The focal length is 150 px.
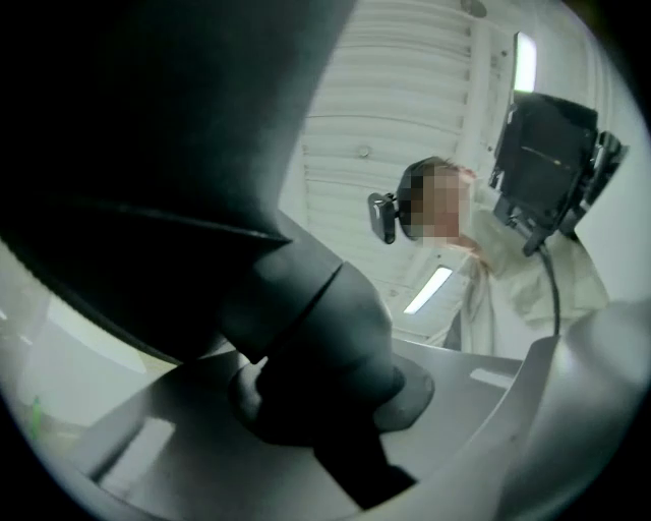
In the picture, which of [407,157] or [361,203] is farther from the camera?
[361,203]

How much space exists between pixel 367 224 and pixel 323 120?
130.4 centimetres

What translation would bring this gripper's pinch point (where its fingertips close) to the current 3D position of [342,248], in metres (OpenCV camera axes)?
(0.265, -0.199, 2.263)

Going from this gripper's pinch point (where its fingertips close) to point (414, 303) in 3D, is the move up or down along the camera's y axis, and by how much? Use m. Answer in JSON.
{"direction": "down", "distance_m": 0.675}

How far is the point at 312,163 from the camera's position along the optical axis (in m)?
1.62

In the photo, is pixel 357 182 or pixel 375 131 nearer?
pixel 375 131

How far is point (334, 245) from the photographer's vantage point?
93.90 inches

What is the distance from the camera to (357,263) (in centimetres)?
246.0

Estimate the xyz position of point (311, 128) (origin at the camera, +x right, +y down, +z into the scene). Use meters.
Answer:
(-0.139, -1.390, 1.355)

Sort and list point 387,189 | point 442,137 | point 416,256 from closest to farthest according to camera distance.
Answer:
1. point 442,137
2. point 387,189
3. point 416,256

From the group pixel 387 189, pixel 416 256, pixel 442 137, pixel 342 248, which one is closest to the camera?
pixel 442 137

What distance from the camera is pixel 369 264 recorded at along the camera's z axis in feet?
7.81

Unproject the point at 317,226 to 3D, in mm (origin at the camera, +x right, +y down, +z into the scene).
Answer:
(-102, -470, 2237)

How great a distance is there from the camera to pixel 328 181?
171.9cm

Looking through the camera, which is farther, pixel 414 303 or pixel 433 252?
pixel 414 303

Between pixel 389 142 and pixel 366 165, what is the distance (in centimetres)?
32.0

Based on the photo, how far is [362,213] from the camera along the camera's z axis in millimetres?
1838

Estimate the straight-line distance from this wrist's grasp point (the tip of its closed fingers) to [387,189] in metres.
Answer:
1.76

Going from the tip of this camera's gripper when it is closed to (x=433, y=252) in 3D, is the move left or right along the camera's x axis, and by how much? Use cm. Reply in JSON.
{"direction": "right", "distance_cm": 132.3}

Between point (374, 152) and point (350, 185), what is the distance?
458 mm

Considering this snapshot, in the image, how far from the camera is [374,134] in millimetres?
1205

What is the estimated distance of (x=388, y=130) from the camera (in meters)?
1.13

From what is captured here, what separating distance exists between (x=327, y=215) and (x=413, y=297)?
6.033 ft

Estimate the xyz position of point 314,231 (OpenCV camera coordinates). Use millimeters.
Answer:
(-153, -410, 2326)

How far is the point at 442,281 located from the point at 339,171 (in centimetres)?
189.5

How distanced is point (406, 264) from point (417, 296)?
0.53 m

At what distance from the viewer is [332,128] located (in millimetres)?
1300
